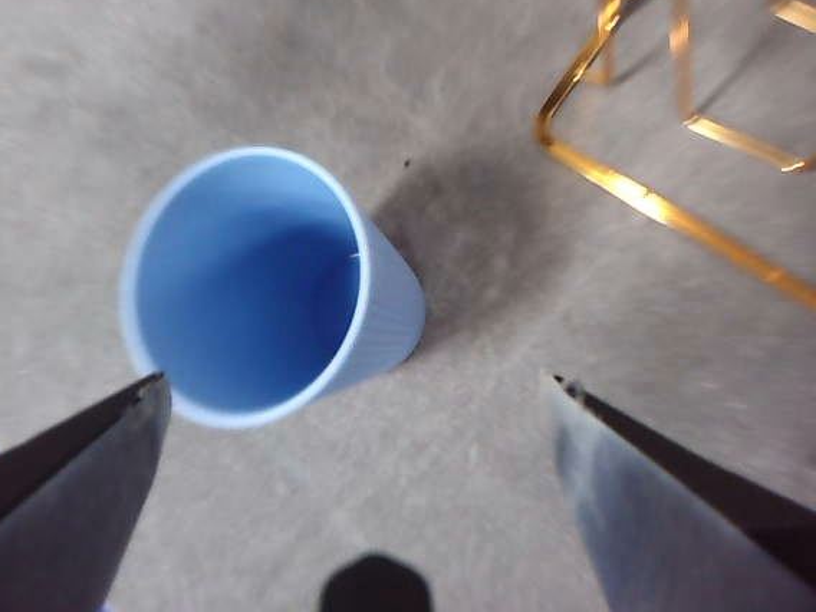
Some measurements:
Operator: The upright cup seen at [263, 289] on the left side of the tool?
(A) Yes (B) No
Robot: A
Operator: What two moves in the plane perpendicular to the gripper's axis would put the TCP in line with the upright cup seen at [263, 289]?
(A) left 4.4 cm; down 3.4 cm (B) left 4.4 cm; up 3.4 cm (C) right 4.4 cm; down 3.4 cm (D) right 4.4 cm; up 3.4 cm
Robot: A
